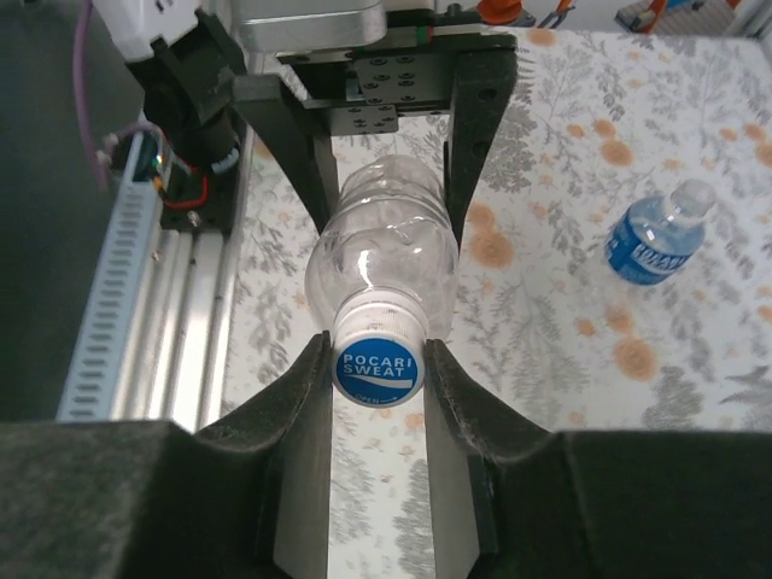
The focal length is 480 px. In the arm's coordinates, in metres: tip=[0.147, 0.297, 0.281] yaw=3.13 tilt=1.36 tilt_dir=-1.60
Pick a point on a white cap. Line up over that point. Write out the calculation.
White cap: pixel (381, 325)
Spot straight below the gripper: (382, 348)
Error right in the image ≈ -0.001 m
Error up in the image ≈ 0.003 m
Image right, in the arm's axes = (cos(yaw), sin(yaw)) = (cos(3.13), sin(3.13)) = (-1.000, 0.012)
Image up, in the arm's axes = (-sin(yaw), cos(yaw)) = (-0.012, -1.000)
Move = error right × image right + error up × image up = -0.001 × (-1.000, 0.012) + 0.003 × (-0.012, -1.000) = (0.001, -0.003) m
New position = tip + move = (0.147, 0.297) + (0.001, -0.003) = (0.148, 0.294) m
Distance to move = √(0.001² + (-0.003)²) = 0.003 m
Lined up before moving (within 0.02 m)? 0.003 < 0.02, so yes
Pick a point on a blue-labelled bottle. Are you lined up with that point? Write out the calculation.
Blue-labelled bottle: pixel (381, 274)
Spot straight below the gripper: (382, 348)
Error right in the image ≈ 0.000 m
Error up in the image ≈ 0.030 m
Image right, in the arm's axes = (cos(yaw), sin(yaw)) = (cos(3.13), sin(3.13)) = (-1.000, 0.012)
Image up, in the arm's axes = (-sin(yaw), cos(yaw)) = (-0.012, -1.000)
Move = error right × image right + error up × image up = 0.000 × (-1.000, 0.012) + 0.030 × (-0.012, -1.000) = (0.000, -0.030) m
New position = tip + move = (0.147, 0.297) + (0.000, -0.030) = (0.147, 0.267) m
Distance to move = √(0.000² + (-0.030)²) = 0.030 m
Lined up (within 0.02 m)? 0.030 ≥ 0.02, so no
